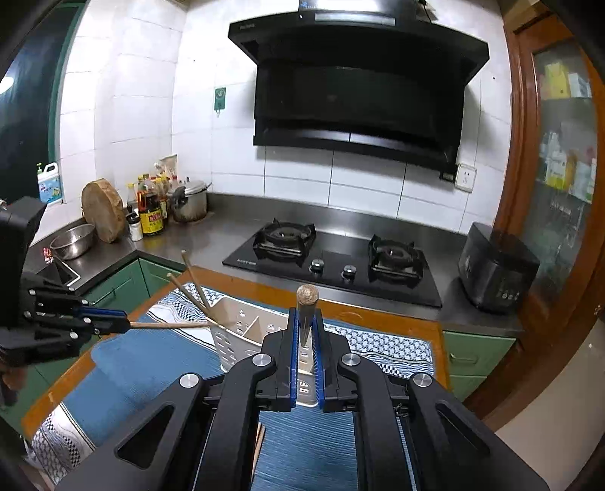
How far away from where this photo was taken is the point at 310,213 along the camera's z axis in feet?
3.559

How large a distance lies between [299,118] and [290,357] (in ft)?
3.203

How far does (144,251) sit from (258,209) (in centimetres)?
59.5

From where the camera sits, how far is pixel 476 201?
838 millimetres

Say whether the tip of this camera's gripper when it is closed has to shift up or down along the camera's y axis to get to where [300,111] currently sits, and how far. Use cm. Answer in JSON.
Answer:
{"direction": "up", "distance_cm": 63.6}

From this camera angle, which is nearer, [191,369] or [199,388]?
[199,388]

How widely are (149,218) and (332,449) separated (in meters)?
1.085

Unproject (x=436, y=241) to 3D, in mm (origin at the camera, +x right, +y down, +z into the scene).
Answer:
(631, -74, 962)

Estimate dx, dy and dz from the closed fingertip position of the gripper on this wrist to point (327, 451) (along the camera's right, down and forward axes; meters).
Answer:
(0.038, 0.257, 0.129)

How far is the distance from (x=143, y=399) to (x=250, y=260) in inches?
22.88

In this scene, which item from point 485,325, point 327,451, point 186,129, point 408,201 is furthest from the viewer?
point 186,129

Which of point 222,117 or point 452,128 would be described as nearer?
point 452,128

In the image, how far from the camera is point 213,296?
1.885 ft

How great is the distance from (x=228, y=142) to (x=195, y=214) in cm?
40.9

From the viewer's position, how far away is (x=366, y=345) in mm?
459

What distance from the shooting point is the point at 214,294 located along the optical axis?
58.2 centimetres

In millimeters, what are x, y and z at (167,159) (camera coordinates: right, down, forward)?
(-781, -567, 1106)

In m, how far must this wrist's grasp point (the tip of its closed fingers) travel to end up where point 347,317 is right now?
0.458

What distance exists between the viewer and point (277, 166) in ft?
3.455

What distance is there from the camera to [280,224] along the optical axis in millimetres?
981

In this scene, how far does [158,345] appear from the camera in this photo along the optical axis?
0.407 meters

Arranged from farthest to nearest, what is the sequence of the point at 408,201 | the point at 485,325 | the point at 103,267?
the point at 408,201 → the point at 103,267 → the point at 485,325

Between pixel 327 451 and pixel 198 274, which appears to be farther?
pixel 198 274

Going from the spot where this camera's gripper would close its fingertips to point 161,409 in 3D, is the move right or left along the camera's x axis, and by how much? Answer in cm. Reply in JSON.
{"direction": "left", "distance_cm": 4.3}

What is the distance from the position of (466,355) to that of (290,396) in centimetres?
82.2

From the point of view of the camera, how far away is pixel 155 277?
856mm

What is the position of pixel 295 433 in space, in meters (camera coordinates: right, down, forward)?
(-0.009, 0.275, 0.288)
